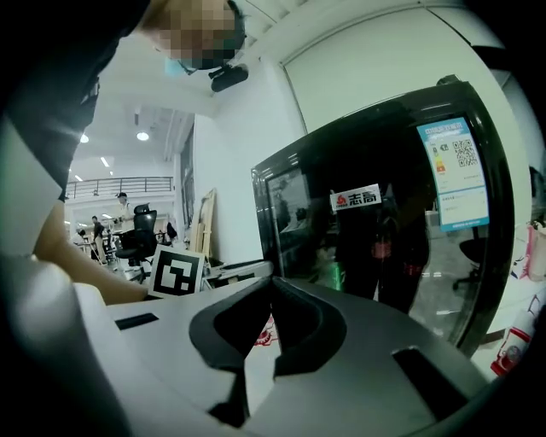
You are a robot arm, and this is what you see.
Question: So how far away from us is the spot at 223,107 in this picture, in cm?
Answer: 145.5 centimetres.

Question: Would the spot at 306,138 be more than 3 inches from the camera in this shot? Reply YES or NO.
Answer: YES.

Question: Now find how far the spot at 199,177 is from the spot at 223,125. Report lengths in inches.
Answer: 45.9 inches.

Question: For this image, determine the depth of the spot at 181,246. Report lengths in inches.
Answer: 81.2 inches.

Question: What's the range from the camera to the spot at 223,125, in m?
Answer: 1.467 metres.

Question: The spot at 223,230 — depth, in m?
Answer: 1.642 metres.

